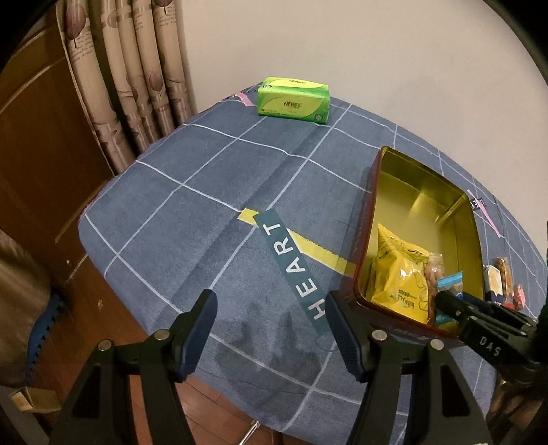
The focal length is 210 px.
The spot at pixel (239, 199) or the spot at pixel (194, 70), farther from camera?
The spot at pixel (194, 70).
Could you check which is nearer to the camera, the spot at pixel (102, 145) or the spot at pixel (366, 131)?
The spot at pixel (366, 131).
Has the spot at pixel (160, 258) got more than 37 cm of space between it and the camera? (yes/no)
No.
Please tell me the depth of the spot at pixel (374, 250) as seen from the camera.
22.0 cm.
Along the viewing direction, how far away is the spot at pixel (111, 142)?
50.1 cm.
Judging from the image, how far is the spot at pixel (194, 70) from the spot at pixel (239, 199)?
69.8 cm.
